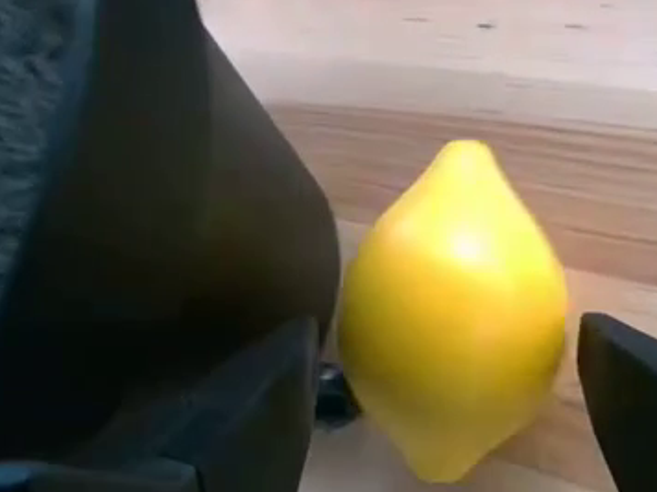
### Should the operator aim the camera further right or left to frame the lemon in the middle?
Right.

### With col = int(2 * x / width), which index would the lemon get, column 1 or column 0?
Column 1.

